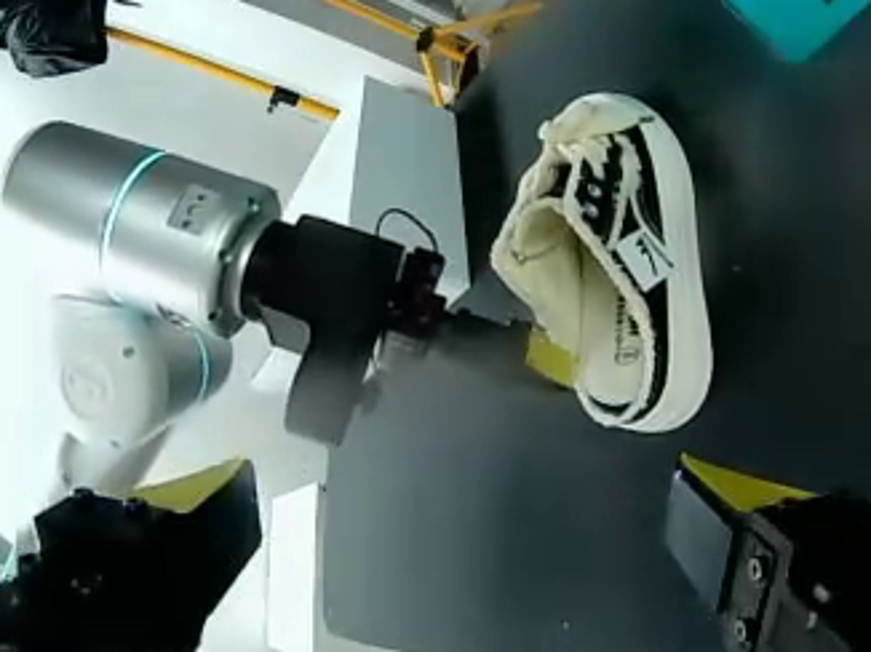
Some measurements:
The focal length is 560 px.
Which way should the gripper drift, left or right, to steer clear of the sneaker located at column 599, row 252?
left

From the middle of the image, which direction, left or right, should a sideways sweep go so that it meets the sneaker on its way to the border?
right

